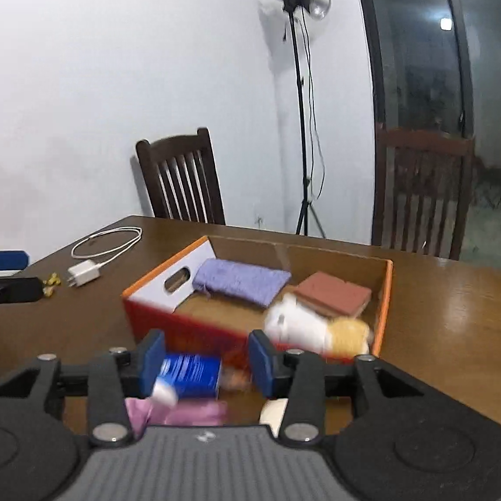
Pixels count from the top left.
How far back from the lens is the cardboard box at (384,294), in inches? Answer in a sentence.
The camera is separated from the cardboard box at (384,294) by 14.0 in.
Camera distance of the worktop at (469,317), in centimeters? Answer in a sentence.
The depth of the worktop at (469,317) is 37.0 cm.
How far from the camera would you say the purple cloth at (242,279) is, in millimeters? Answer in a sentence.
From the lens, the purple cloth at (242,279) is about 500 mm away.
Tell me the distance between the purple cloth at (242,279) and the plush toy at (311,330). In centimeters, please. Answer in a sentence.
distance from the purple cloth at (242,279) to the plush toy at (311,330) is roughly 20.3 cm
